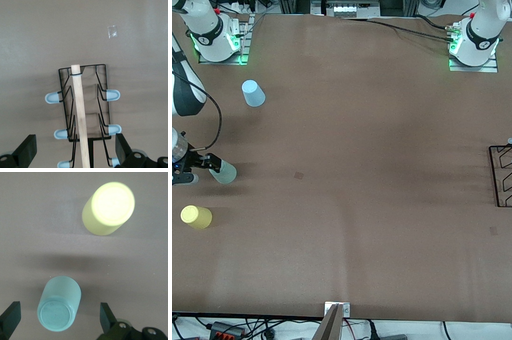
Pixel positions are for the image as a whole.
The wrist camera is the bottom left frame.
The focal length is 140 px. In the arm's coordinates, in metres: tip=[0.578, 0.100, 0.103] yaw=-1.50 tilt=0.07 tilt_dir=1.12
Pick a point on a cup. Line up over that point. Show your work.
Cup: pixel (59, 306)
Where the gripper would land: (64, 294)
Gap right in the image ≈ -0.006 m
Gap up in the image ≈ -0.013 m
Image right, in the arm's axes = (cos(yaw), sin(yaw)) = (cos(-1.50), sin(-1.50)) = (0.071, -0.997)
Image up, in the arm's axes = (-sin(yaw), cos(yaw)) = (0.997, 0.071)
Move = gap right · image right + gap up · image up = -0.006 · (0.071, -0.997) + (-0.013) · (0.997, 0.071) = (-0.013, 0.005) m
New position = tip + move = (0.578, 0.100) + (-0.013, 0.005) = (0.565, 0.105) m
Distance to move = √((-0.013)² + 0.005²) = 0.014 m
Lined up before moving (within 0.02 m)? 0.014 < 0.02, so yes
